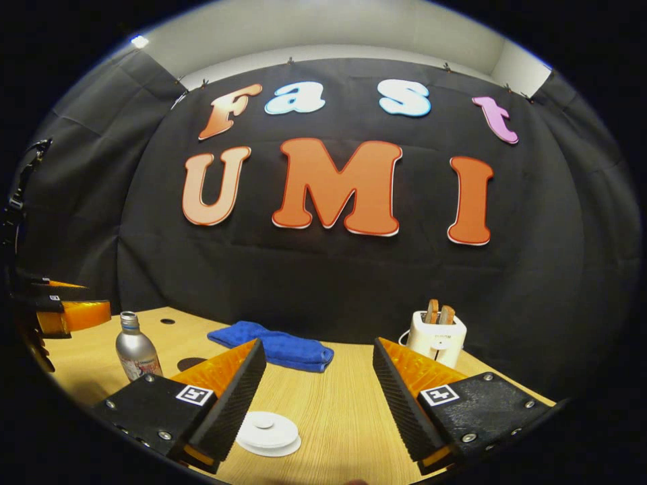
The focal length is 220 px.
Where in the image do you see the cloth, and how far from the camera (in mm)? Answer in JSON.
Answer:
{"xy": [273, 345], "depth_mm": 512}

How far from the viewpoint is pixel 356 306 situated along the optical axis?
609mm

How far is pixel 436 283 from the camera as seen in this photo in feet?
1.818

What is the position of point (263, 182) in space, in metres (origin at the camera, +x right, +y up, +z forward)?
(-0.183, 0.213, 0.629)

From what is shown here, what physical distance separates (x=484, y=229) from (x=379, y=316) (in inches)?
17.13

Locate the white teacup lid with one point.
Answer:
[267, 432]

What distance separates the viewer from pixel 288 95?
64.2cm

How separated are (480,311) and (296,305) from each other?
0.586 metres

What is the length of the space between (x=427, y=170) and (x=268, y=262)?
556mm

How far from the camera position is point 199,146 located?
2.267 ft

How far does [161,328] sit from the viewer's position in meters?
0.486

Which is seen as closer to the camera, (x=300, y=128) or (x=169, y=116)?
(x=300, y=128)

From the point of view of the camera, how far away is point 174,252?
678mm

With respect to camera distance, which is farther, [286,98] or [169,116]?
[169,116]

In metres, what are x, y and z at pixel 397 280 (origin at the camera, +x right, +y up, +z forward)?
(0.211, -0.122, 0.582)

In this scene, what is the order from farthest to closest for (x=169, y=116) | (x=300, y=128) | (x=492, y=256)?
(x=169, y=116) → (x=300, y=128) → (x=492, y=256)

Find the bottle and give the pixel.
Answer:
[136,349]

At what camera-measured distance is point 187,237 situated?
66.6 cm

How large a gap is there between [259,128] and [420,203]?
0.611 m

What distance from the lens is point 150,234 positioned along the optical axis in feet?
2.252
